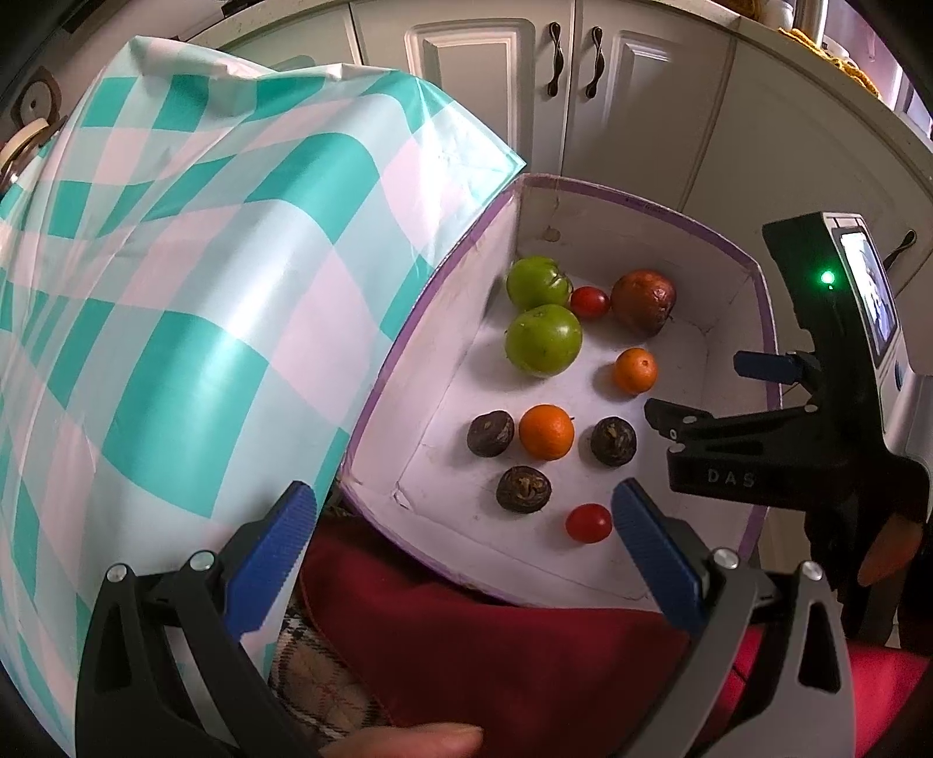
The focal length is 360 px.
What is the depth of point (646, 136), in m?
0.455
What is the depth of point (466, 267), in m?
0.256
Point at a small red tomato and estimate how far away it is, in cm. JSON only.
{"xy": [588, 525], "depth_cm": 24.5}
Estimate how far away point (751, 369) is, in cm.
16.8
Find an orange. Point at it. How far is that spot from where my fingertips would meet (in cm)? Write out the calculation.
Where the fingertips would meet: pixel (463, 477), depth ≈ 13.1 cm
Orange: pixel (546, 430), depth ≈ 26.5 cm
Forward = object depth - fingertip depth = 26.5 - 13.1 = 13.4 cm
Right of the fingertips ≈ 6.2 cm
Down from the fingertips ≈ 0.1 cm
Straight-line distance = √(forward² + right² + down²) = √(13.4² + 6.2² + 0.1²) = 14.8 cm
